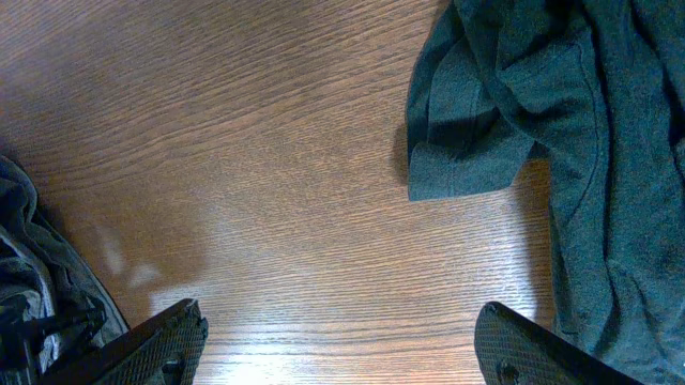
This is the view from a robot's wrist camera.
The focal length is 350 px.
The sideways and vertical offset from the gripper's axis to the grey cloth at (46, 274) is 9.5 in left and 4.3 in down.
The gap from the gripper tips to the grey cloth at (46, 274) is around 12.1 in.
